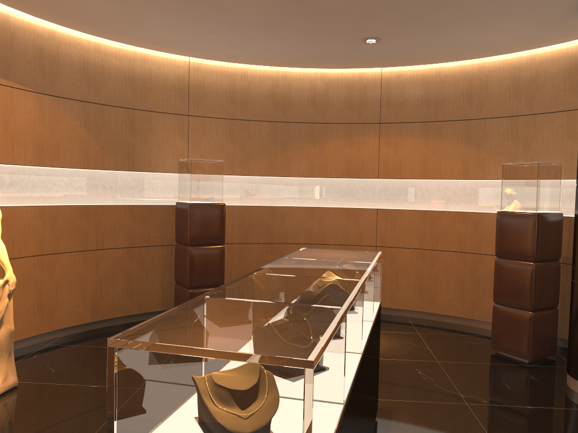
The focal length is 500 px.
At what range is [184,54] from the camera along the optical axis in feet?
20.3

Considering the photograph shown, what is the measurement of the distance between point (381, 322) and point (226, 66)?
3.90 metres

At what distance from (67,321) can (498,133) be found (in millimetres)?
5425

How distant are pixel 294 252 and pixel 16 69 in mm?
3436

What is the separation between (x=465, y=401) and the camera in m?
4.02

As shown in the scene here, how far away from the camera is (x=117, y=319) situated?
6046mm

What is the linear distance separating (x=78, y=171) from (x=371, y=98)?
380 centimetres

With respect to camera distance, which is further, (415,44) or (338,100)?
(338,100)

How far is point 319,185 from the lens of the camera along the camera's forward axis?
6892mm

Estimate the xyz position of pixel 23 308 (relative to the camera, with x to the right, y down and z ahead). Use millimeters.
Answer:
(-2673, 923, 5038)

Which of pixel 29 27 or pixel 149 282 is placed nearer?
pixel 29 27

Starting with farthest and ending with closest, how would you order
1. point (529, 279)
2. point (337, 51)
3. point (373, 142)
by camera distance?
point (373, 142) → point (337, 51) → point (529, 279)

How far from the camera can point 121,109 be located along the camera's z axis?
589cm

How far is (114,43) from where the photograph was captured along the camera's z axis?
5.78 metres

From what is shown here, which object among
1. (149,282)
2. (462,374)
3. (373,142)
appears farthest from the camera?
(373,142)

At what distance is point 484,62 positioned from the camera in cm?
611

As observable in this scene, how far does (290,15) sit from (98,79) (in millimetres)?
2395

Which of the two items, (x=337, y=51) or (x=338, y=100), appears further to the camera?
(x=338, y=100)

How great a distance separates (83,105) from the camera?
5531 mm

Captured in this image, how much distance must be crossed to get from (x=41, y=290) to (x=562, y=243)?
560 cm

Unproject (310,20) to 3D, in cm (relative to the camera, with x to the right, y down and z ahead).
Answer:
(21, -190, 484)

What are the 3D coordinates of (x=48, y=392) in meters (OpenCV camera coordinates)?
(-1.93, 1.41, 4.02)

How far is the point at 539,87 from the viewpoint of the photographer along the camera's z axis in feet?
18.6
